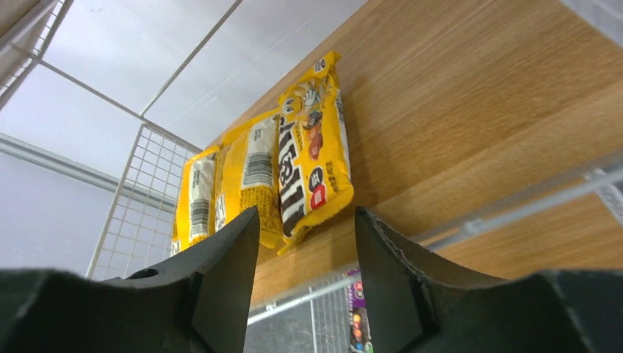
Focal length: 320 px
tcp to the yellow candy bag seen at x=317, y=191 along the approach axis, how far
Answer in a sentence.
The along-axis distance from the fingertips to the yellow candy bag seen at x=317, y=191 works out to 0.8 cm.

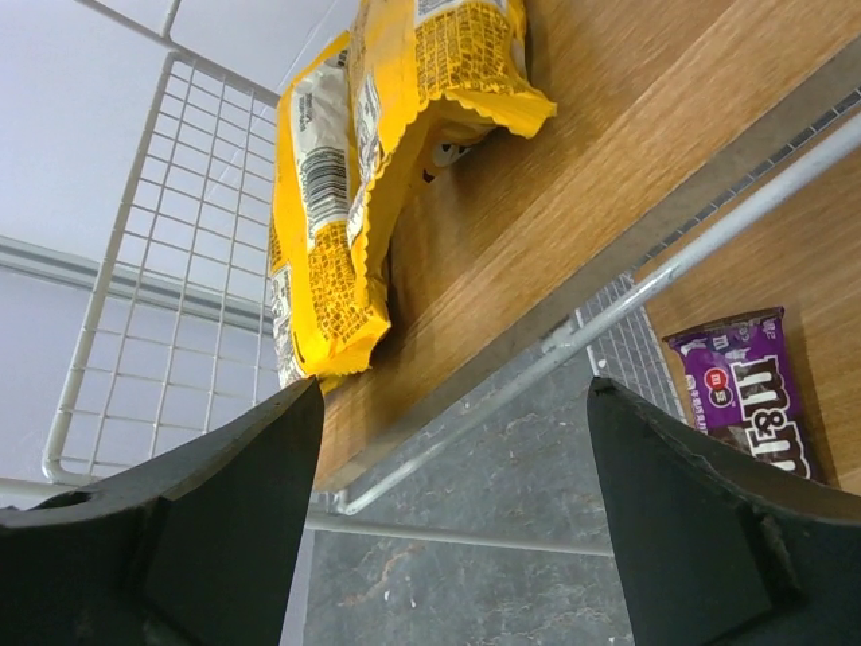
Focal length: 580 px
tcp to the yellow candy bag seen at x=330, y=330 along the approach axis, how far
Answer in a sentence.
The along-axis distance from the fingertips to the yellow candy bag seen at x=330, y=330 works out to 1.1 cm.

